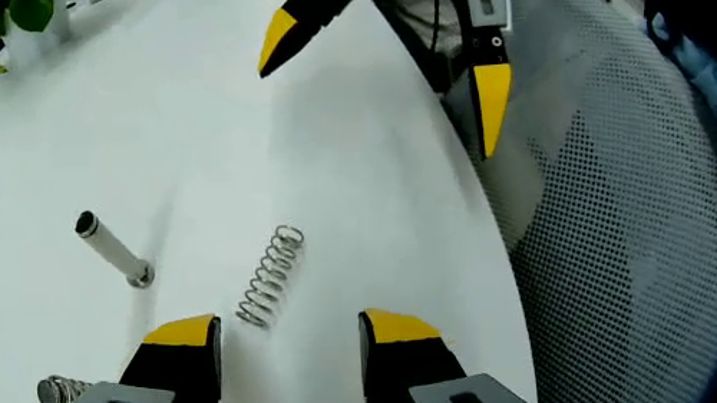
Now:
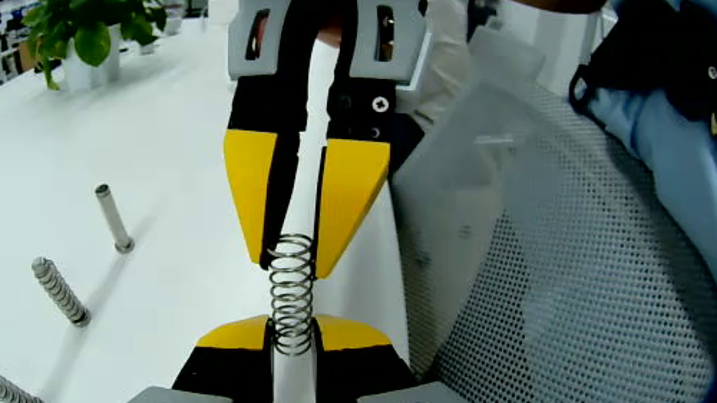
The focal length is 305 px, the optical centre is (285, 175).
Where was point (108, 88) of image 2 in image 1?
[61, 50]
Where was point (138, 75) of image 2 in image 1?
[93, 26]
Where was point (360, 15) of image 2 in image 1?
moved
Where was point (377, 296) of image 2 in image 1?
[483, 266]
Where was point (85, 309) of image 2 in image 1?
hidden
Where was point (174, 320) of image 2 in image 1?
[254, 374]
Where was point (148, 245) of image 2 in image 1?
[173, 266]
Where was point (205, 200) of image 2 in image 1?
[229, 173]
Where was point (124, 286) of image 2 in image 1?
hidden
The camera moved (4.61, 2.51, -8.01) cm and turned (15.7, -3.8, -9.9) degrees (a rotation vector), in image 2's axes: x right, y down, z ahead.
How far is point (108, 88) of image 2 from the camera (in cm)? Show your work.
Match in image 1: (61, 50)
Lens distortion: too large to triangulate
Estimated depth ≈ 54.4 cm
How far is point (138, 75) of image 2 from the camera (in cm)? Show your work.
Match in image 1: (93, 26)
Lens distortion: too large to triangulate
Estimated depth ≈ 61.4 cm
